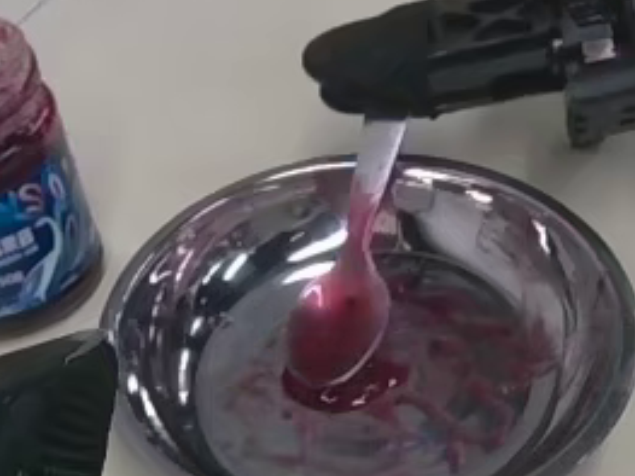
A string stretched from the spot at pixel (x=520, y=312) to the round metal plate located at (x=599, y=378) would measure 4 cm.
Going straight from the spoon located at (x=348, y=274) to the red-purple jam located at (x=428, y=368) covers 4 cm.
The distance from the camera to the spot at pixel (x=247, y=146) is 36 cm.
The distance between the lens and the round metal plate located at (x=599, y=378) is 24 cm.
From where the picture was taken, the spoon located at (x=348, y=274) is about 29 cm away.
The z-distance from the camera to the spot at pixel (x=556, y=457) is 22 cm.
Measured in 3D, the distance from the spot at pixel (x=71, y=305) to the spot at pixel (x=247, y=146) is 10 cm.
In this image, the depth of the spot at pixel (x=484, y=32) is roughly 27 cm.
